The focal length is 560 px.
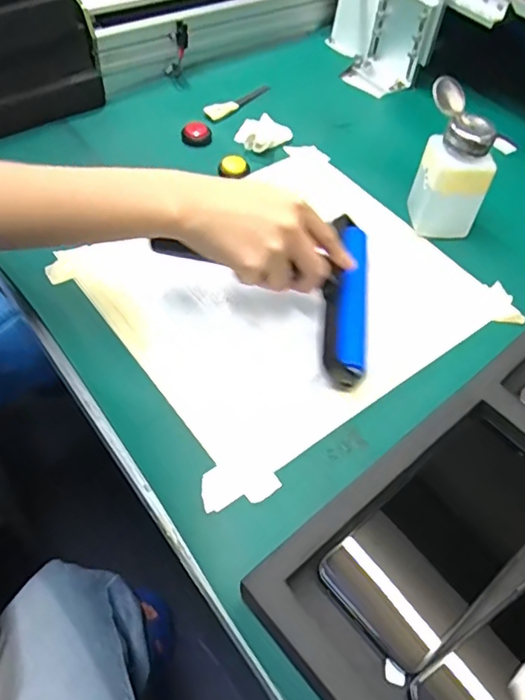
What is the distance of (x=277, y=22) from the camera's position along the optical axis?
0.709m

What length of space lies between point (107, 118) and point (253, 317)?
0.327m

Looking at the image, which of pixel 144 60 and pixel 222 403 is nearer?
pixel 222 403

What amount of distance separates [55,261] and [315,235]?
0.225 meters

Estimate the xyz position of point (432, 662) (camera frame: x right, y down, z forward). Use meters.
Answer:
(0.091, 0.168, 0.302)

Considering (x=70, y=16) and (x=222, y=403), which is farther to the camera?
(x=70, y=16)

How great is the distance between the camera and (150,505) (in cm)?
36.6

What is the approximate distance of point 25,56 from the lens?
552 millimetres

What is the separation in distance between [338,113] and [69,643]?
59.8 cm

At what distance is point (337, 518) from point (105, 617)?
0.314 meters

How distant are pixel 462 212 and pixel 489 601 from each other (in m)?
0.329

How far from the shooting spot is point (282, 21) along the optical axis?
71.1 cm

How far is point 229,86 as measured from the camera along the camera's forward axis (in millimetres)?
690

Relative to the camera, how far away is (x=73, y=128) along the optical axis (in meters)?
0.615

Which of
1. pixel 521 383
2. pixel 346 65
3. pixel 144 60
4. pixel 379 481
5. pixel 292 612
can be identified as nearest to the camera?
pixel 292 612

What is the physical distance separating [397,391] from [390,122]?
0.357m

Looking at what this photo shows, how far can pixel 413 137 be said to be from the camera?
0.616 metres

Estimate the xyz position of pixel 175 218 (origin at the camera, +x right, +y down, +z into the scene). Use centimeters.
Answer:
(-5.7, -8.7, 37.3)

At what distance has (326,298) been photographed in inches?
17.38

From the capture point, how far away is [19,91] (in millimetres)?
564

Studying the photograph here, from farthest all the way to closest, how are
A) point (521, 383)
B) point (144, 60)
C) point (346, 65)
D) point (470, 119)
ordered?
point (346, 65)
point (144, 60)
point (470, 119)
point (521, 383)

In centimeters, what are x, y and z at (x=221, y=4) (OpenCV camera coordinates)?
(-4.8, -40.0, 65.0)

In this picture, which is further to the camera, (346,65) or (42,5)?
(346,65)
